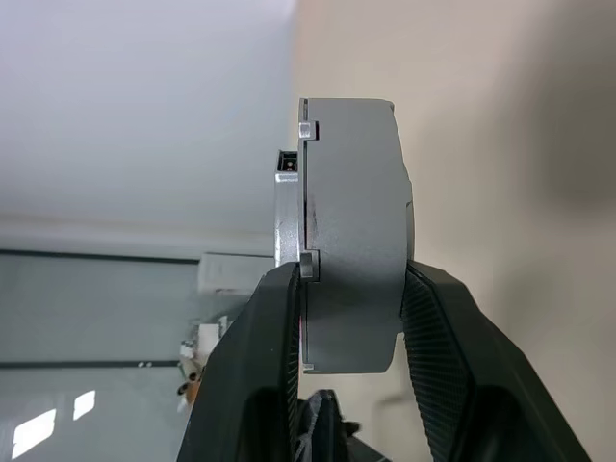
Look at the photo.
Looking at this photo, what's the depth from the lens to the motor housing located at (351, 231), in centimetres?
~9.0 centimetres.
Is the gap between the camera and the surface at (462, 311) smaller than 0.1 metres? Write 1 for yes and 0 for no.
1
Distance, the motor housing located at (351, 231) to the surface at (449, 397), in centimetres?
~4.0 centimetres.
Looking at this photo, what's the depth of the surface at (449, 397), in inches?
~2.6 inches.
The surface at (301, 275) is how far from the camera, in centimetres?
~8.8 centimetres.
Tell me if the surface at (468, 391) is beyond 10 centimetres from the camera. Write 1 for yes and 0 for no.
0
